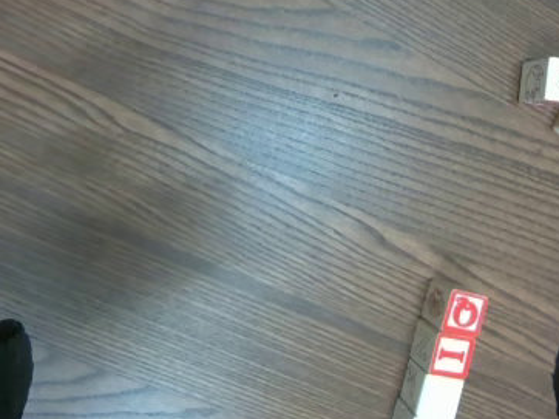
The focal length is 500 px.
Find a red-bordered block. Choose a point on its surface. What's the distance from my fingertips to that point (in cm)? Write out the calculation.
Where the fingertips would meet: pixel (282, 350), depth: about 9.5 cm
Red-bordered block: pixel (467, 303), depth: about 34.5 cm
Ahead = object depth - fingertip depth = 34.5 - 9.5 = 25.0 cm
Right of the fingertips: about 12.5 cm
Down from the fingertips: about 5.7 cm
Straight-line distance = sqrt(ahead^2 + right^2 + down^2) = sqrt(25.0^2 + 12.5^2 + 5.7^2) = 28.5 cm
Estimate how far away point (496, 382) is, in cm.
38.9
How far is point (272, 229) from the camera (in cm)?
34.3
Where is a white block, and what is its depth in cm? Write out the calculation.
Position in the image: (553, 73)
Edges: (551, 102), (552, 57)
Apparent span = sqrt((552 - 551)^2 + (102 - 57)^2) = 45 px
Real span: about 3.1 cm
Depth = focal length * real span / apparent span = 500 * 3.1 / 45 = 34.4 cm
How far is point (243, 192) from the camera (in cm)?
33.8
